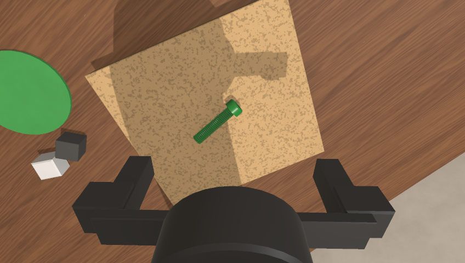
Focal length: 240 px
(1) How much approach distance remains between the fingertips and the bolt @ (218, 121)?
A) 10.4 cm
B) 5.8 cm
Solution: A)
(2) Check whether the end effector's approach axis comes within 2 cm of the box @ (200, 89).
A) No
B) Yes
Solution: A)
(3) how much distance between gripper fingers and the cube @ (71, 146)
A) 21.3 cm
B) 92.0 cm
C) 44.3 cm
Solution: A)
